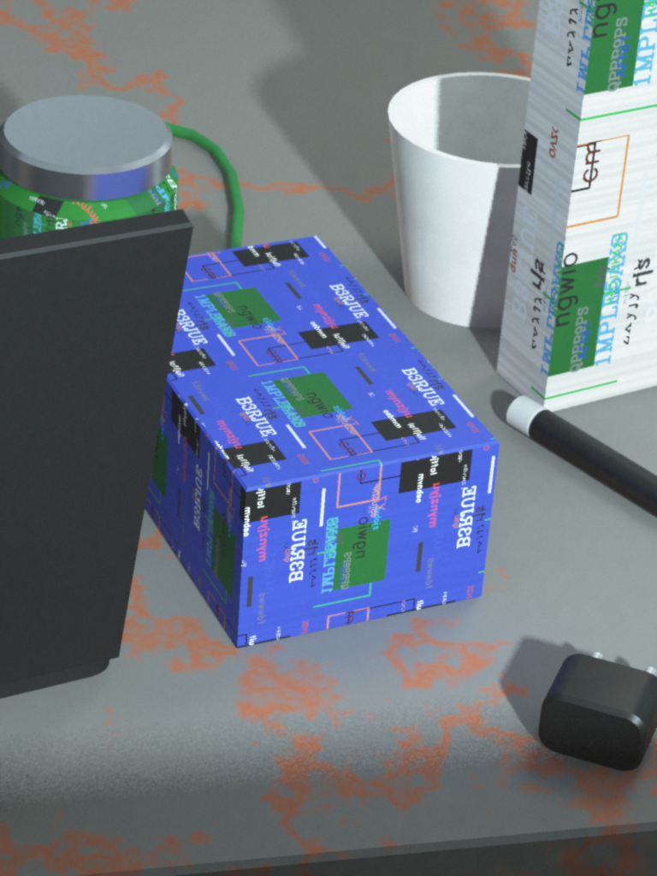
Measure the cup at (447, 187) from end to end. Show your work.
Real size ≈ 10.6 cm
Endpoints: (433, 316), (461, 72)
Size in the image = √((461 - 433)² + (316 - 72)²) = 246 px
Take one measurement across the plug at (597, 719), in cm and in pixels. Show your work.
Real size ≈ 3.4 cm
Endpoints: (586, 761), (614, 663)
Size in the image = √((614 - 586)² + (761 - 663)²) = 102 px
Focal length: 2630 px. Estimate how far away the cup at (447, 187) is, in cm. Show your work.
Depth = focal length · real size / size in the image = 2630 · 10.6 / 246 = 113.3 cm
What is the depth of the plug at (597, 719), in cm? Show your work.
Depth = focal length · real size / size in the image = 2630 · 3.4 / 102 = 87.7 cm
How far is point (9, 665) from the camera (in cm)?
86.5
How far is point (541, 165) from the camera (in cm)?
101.2
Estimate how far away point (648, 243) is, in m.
1.03
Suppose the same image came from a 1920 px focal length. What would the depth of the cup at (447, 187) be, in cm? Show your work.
Depth = focal length · real size / size in the image = 1920 · 10.6 / 246 = 82.7 cm
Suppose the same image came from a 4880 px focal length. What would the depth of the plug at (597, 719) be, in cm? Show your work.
Depth = focal length · real size / size in the image = 4880 · 3.4 / 102 = 162.7 cm
